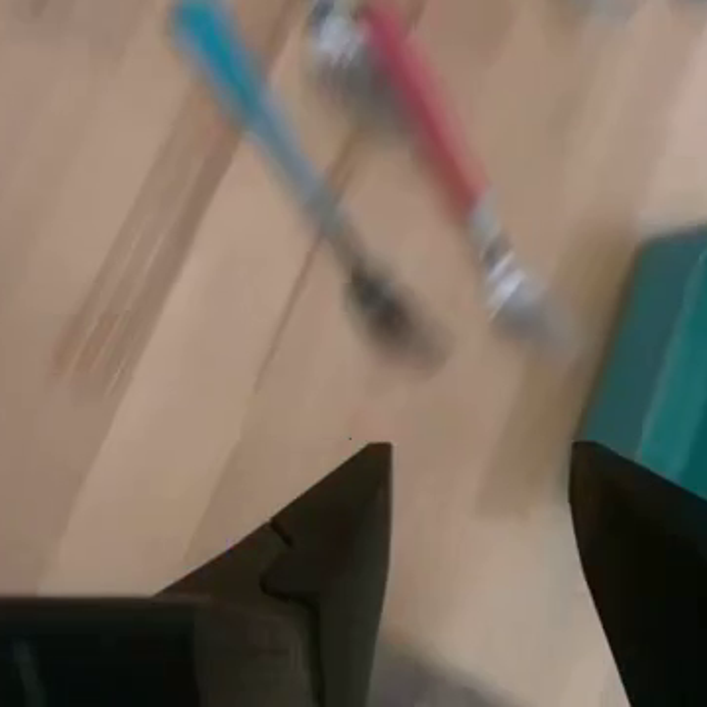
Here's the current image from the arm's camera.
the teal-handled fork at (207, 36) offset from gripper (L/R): left by 8.5 centimeters
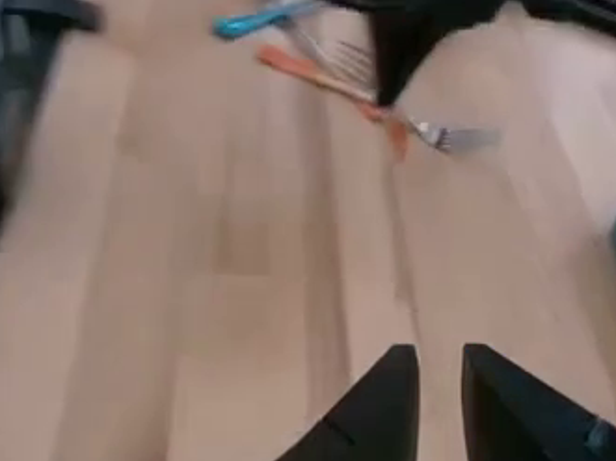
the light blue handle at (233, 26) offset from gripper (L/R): left by 12.8 centimeters
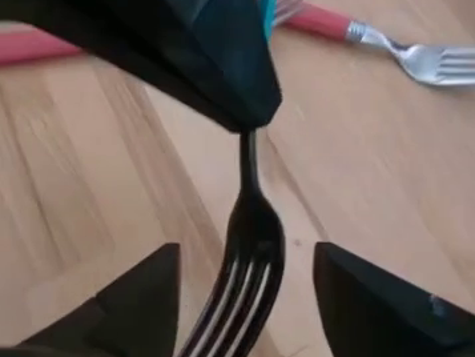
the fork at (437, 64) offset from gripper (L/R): right by 11.7 centimeters
